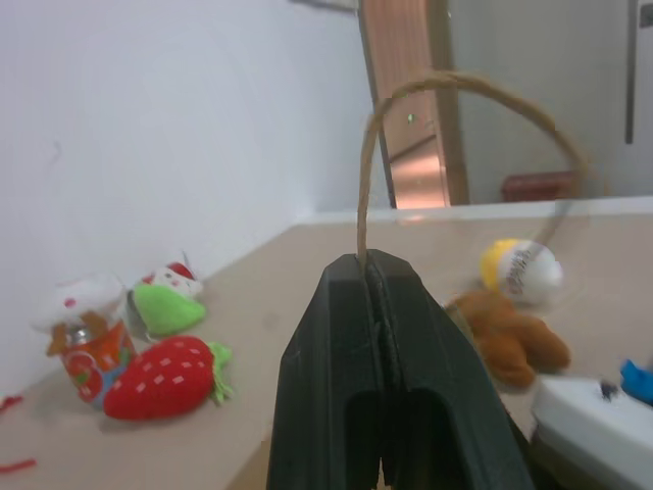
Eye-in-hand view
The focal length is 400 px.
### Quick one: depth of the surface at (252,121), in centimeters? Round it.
85

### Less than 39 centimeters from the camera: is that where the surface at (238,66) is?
No

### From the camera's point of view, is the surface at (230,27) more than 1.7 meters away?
No

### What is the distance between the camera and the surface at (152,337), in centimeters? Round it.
55

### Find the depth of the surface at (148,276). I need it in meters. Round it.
0.65

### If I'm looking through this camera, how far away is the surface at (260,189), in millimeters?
865

